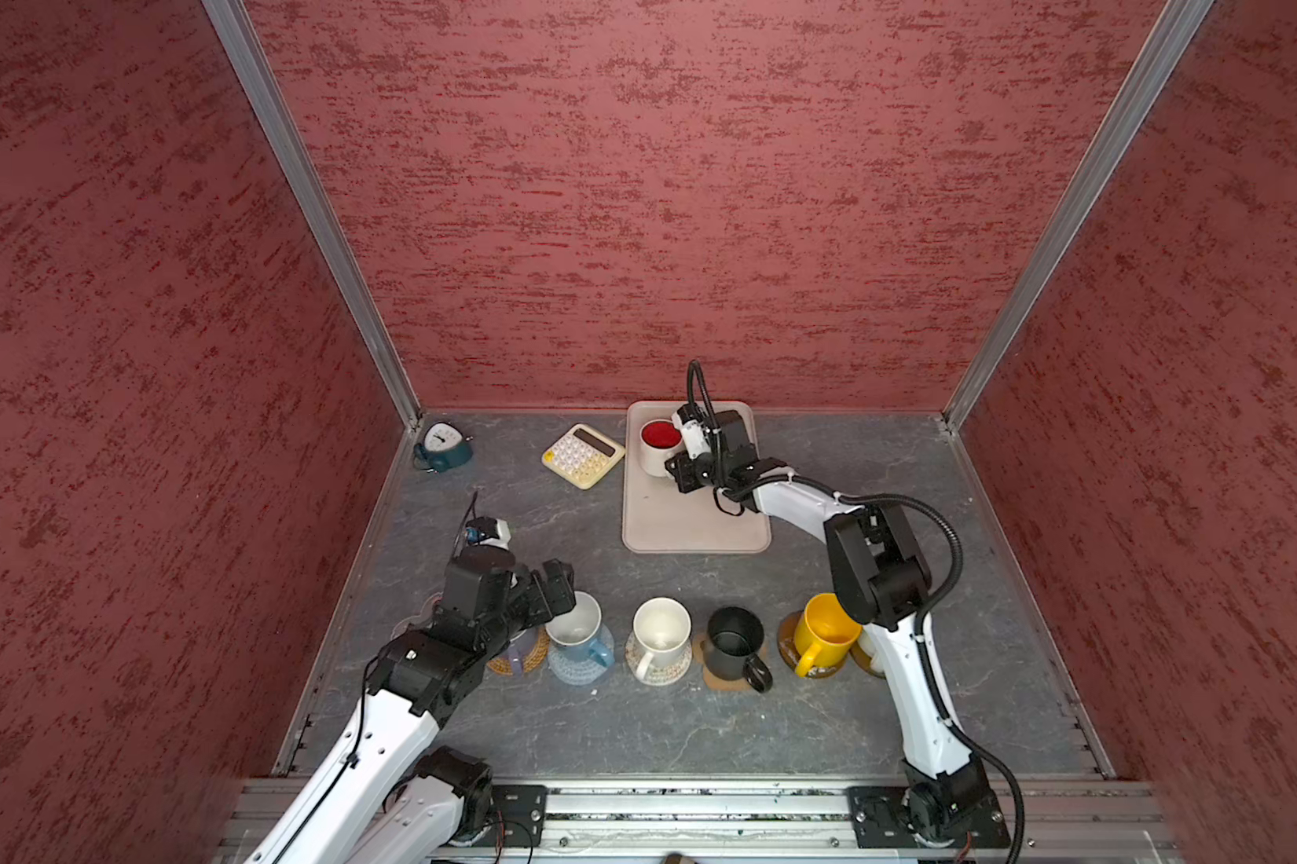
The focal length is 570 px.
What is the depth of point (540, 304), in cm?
106.2
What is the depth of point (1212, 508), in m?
0.689
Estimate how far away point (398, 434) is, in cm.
126.7
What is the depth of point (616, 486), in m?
1.115
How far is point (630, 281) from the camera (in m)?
1.013
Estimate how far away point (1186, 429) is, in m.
0.728
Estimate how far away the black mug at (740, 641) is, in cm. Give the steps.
Endpoints: (740, 606), (740, 676)
True size: about 10.6 cm
Size in pixels = 676 - 606 = 70 px
Depth = focal length * true size / size in pixels = 570 * 10.6 / 70 = 86.3 cm
